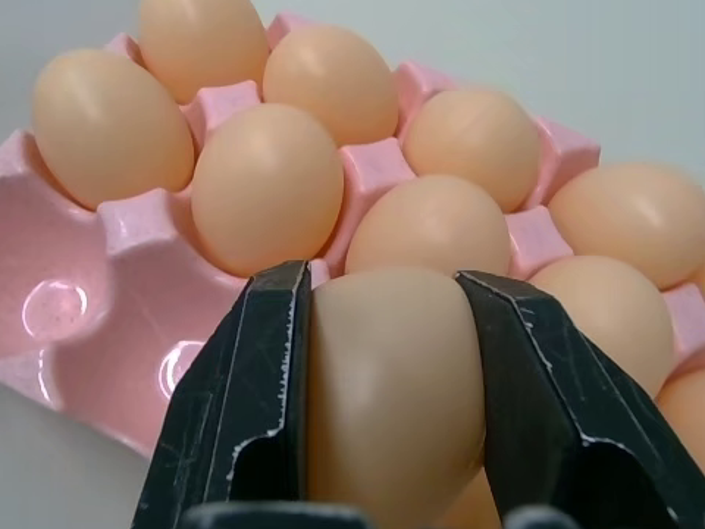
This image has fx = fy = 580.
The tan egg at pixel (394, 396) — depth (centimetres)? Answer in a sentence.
The depth at the tan egg at pixel (394, 396) is 7.8 centimetres.
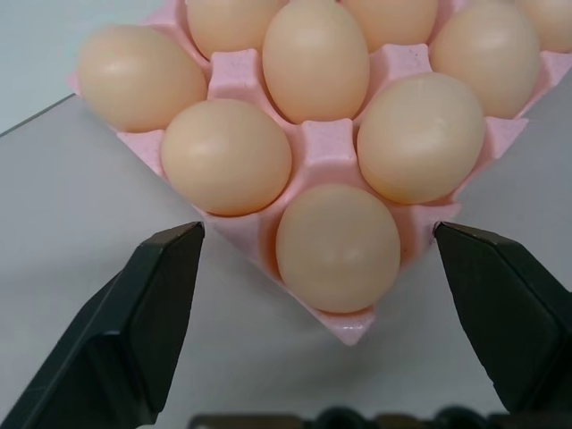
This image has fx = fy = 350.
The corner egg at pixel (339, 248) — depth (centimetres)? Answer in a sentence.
The depth at the corner egg at pixel (339, 248) is 9.1 centimetres.
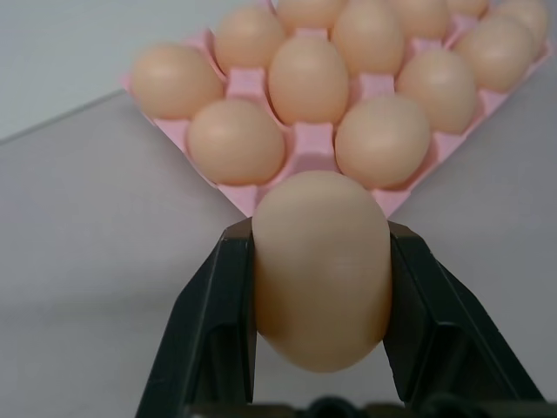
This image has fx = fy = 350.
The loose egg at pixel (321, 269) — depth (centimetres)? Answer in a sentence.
The depth at the loose egg at pixel (321, 269) is 7.4 centimetres.
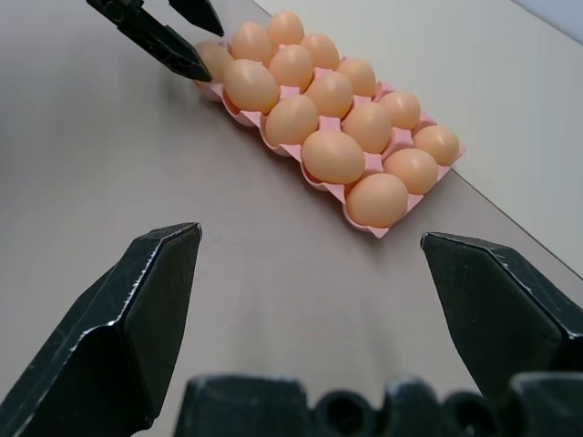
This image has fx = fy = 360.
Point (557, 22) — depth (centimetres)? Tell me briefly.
The depth at point (557, 22) is 52.6 centimetres.
